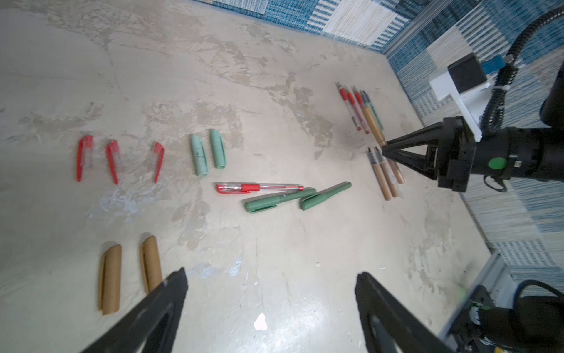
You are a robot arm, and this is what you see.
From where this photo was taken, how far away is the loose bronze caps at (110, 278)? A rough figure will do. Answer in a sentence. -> The distance from the camera to the loose bronze caps at (110, 278) is 0.20 m.
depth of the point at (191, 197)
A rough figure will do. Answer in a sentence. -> In this image, the depth of the point at (191, 197) is roughly 0.26 m.
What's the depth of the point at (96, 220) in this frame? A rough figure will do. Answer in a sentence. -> The distance between the lens and the point at (96, 220) is 0.21 m.
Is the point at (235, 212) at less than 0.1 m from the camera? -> no
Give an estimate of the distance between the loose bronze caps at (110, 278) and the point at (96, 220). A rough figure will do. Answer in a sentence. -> The straight-line distance between the loose bronze caps at (110, 278) and the point at (96, 220) is 0.06 m.
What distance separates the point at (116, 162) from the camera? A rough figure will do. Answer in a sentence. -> Looking through the camera, the point at (116, 162) is about 0.24 m away.
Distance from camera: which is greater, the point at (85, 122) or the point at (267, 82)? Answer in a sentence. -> Comparing how far the point at (85, 122) and the point at (267, 82) are from the camera, the farther is the point at (267, 82).
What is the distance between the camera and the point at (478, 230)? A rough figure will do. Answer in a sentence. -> The camera is separated from the point at (478, 230) by 0.62 m.
